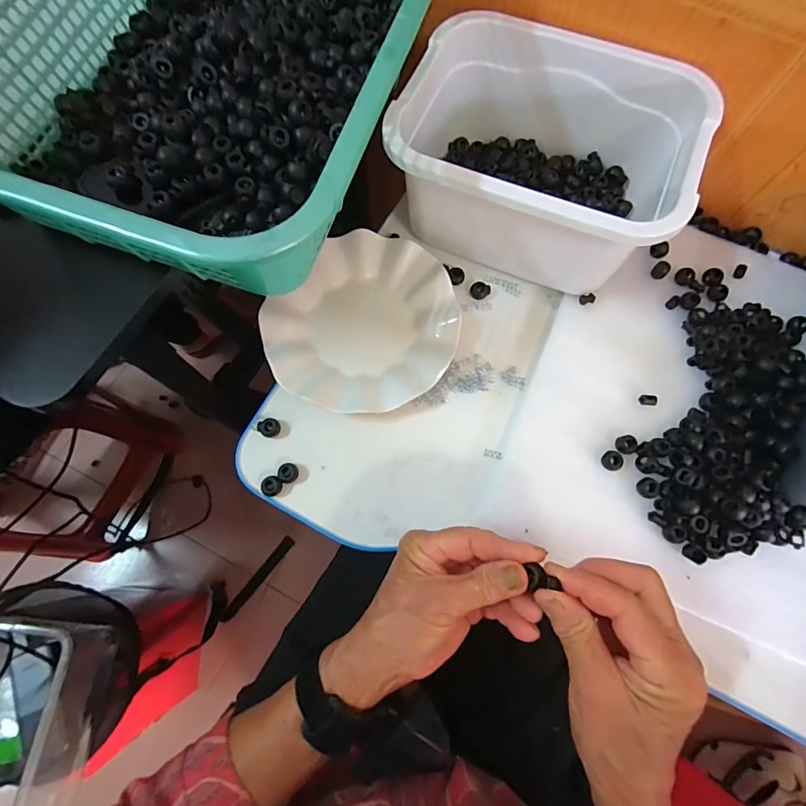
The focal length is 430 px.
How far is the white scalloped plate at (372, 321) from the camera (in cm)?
40.9
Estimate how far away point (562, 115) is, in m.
0.34
